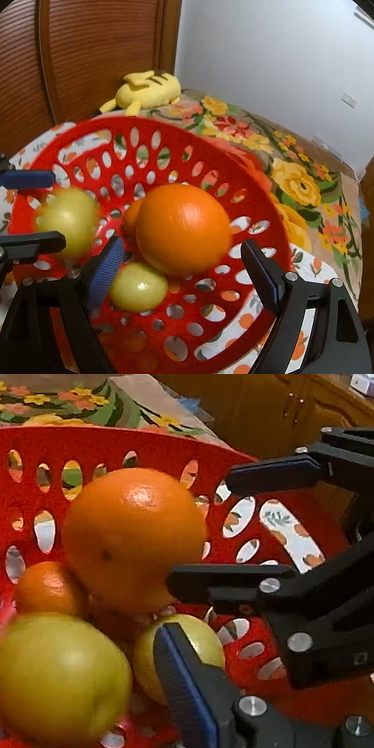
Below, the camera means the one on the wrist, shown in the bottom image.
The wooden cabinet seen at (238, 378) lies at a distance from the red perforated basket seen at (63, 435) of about 1.61 m.
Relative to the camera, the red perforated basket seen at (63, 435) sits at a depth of 0.24 m.
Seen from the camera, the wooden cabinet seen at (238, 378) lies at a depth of 1.63 m.
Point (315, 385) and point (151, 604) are 1.45 m apart.
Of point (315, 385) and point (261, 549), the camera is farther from point (315, 385).
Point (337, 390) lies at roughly 1.29 m from the camera.
